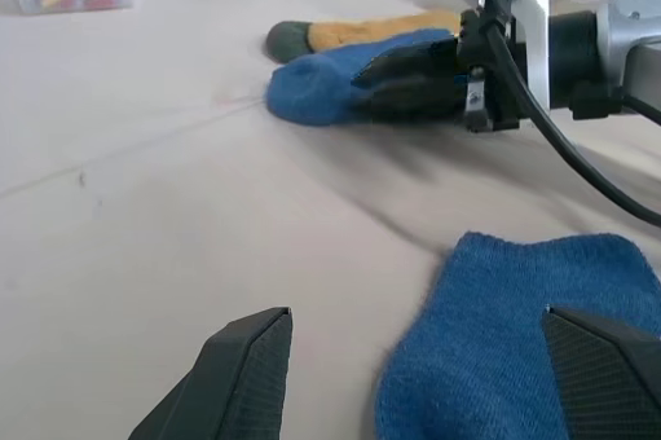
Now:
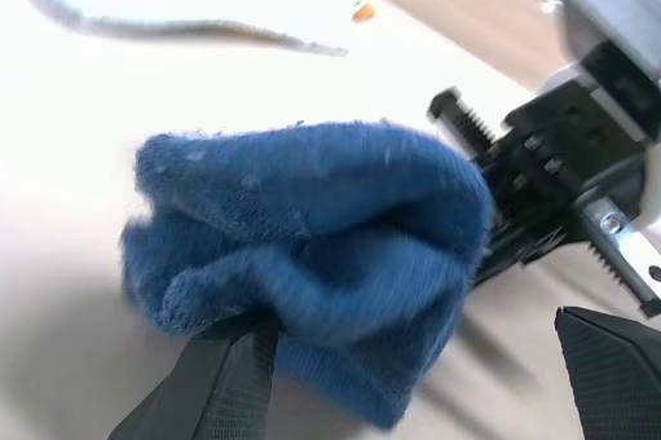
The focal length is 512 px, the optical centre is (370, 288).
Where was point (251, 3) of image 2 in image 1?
hidden
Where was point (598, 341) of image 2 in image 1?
on the gripper
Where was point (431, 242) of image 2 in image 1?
moved
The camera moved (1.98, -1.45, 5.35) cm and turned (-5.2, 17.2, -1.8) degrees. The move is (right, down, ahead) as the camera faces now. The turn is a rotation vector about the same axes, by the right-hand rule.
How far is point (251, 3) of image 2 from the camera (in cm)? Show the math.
In image 1: hidden, so can't triangulate
Estimated depth ≈ 28.0 cm
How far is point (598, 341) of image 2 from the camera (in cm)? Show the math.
In image 1: it moves with the camera, so can't triangulate
Estimated depth ≈ 8.6 cm
